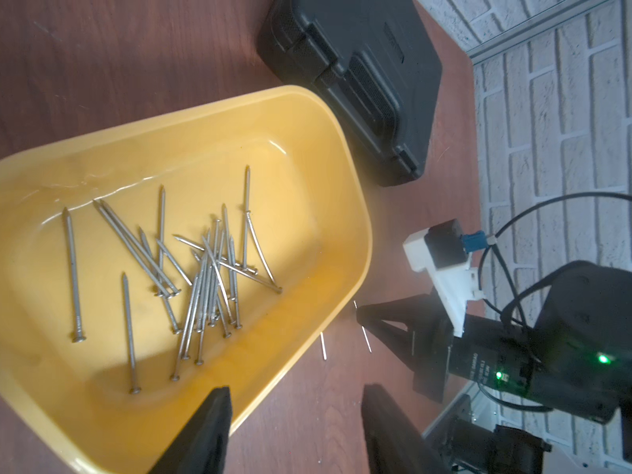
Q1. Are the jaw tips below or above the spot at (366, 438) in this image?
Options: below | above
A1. above

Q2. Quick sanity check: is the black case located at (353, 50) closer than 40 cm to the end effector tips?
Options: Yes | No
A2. Yes

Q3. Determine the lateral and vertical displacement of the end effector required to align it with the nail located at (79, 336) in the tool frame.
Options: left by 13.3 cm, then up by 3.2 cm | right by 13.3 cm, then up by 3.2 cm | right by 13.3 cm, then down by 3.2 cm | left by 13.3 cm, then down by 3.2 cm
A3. left by 13.3 cm, then down by 3.2 cm

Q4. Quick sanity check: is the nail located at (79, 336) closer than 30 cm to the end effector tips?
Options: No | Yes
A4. Yes

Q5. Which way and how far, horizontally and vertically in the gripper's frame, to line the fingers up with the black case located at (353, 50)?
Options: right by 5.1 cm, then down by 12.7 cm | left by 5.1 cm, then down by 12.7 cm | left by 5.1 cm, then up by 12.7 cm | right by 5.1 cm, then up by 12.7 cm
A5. right by 5.1 cm, then up by 12.7 cm

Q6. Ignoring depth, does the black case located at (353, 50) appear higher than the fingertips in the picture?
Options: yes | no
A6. yes

